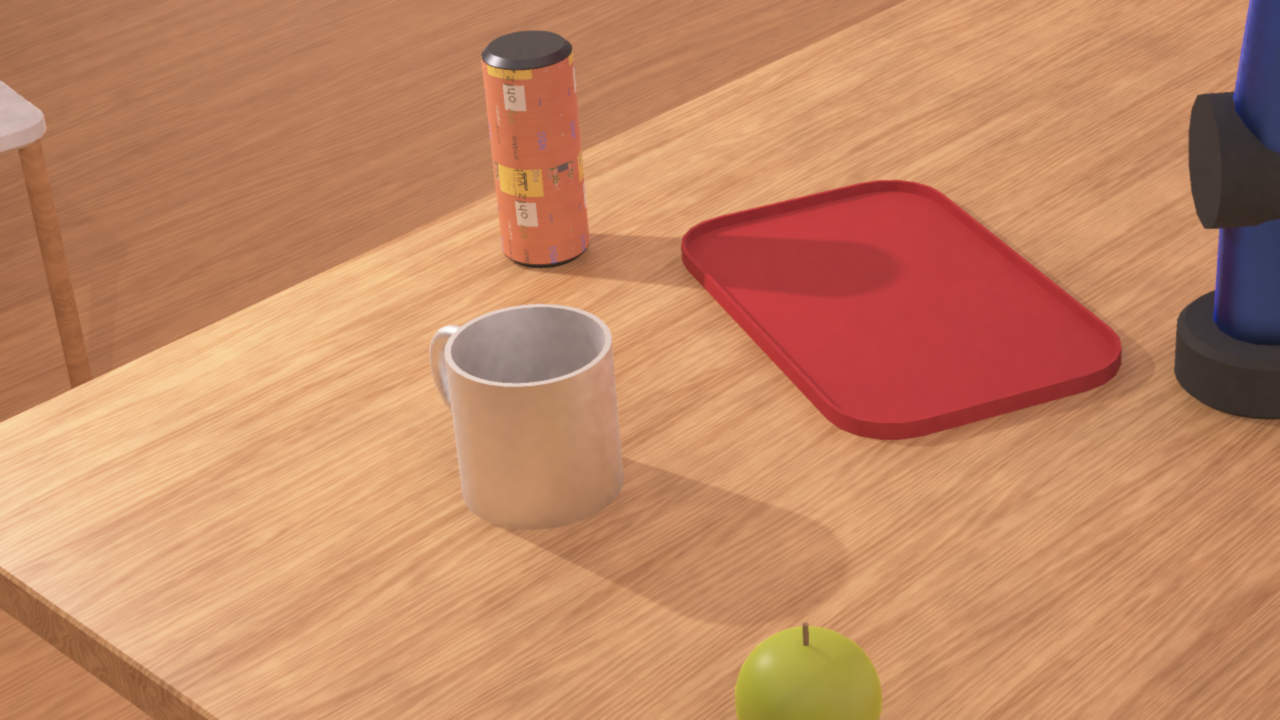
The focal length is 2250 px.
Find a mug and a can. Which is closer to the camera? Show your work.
Mug: pixel (533, 427), depth ≈ 107.5 cm
Can: pixel (536, 148), depth ≈ 130.5 cm
Compare the depths: 107.5 < 130.5
Answer: mug
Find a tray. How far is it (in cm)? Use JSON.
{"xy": [898, 309], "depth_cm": 126.7}
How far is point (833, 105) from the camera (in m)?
1.530
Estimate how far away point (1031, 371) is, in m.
1.198
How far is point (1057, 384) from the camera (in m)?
1.172
